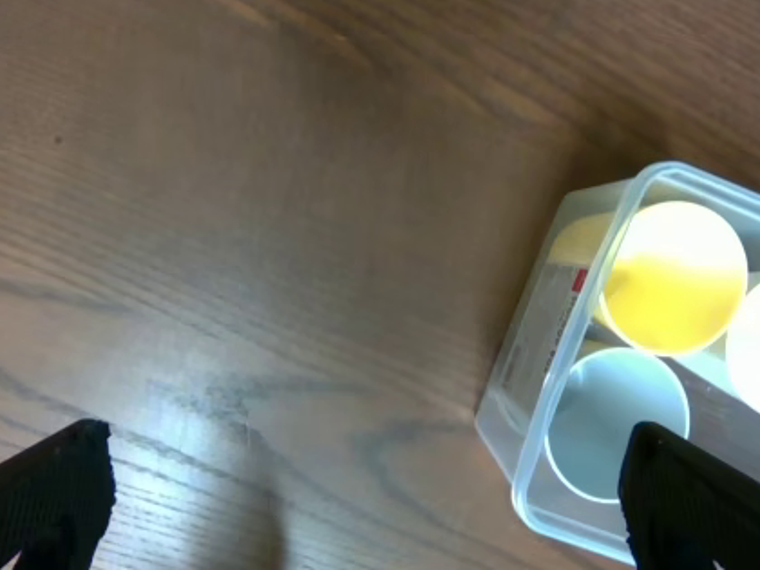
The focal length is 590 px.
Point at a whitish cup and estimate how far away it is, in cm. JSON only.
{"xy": [621, 389], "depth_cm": 28.7}
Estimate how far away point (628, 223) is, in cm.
27.1
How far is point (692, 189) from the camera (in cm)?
28.1
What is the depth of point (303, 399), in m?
0.354
